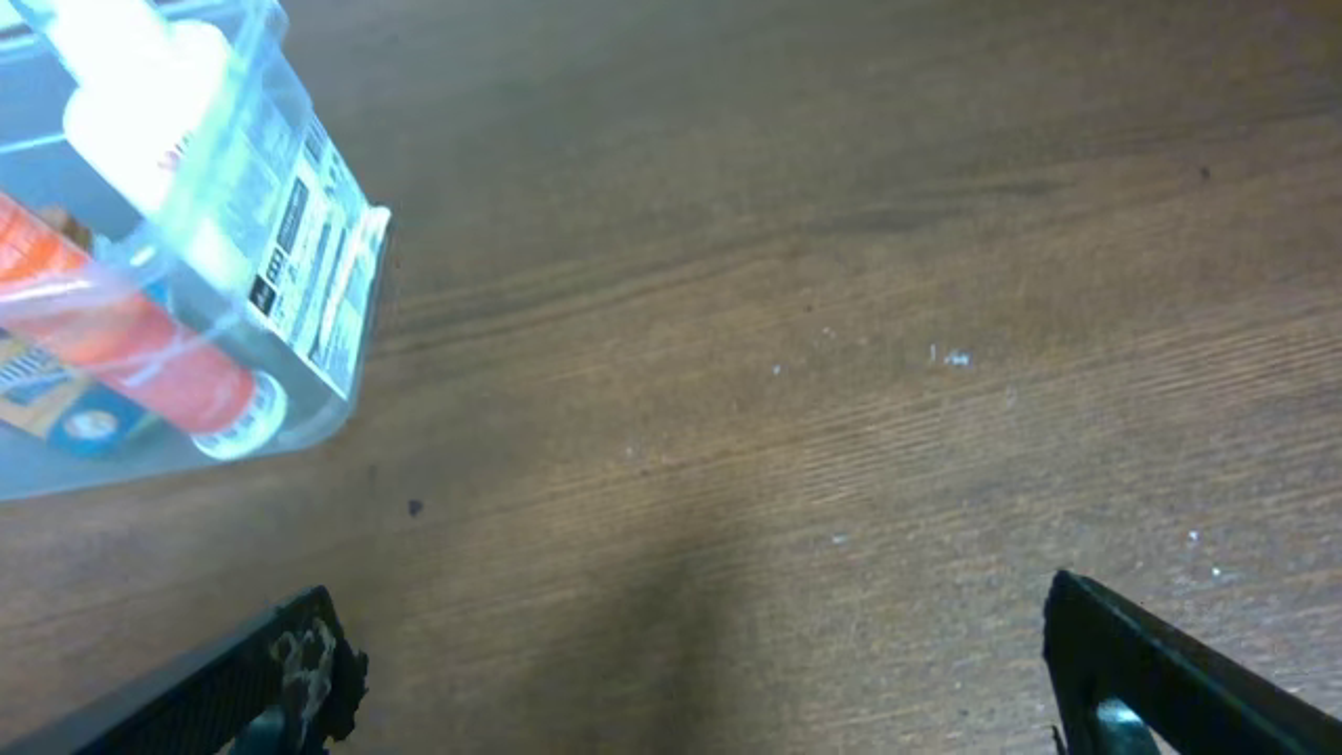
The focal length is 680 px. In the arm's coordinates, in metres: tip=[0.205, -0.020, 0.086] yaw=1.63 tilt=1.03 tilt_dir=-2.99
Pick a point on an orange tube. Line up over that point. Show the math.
Orange tube: at (126, 334)
Spot straight below the gripper: (727, 720)
Offset right in the picture ≈ -0.150 m
Offset up in the picture ≈ 0.085 m
Picture right, in the arm's axes = (cos(yaw), sin(yaw)) = (cos(1.63), sin(1.63)) = (-0.059, 0.998)
Picture up, in the arm's axes = (-sin(yaw), cos(yaw)) = (-0.998, -0.059)
Move = offset right × picture right + offset up × picture up = -0.150 × (-0.059, 0.998) + 0.085 × (-0.998, -0.059) = (-0.076, -0.155) m
Goal = tip + move = (0.205, -0.020) + (-0.076, -0.155) = (0.129, -0.175) m
Length of the move = √((-0.076)² + (-0.155)²) = 0.173 m
Lined up before the move (within 0.02 m)? 0.173 ≥ 0.02, so no
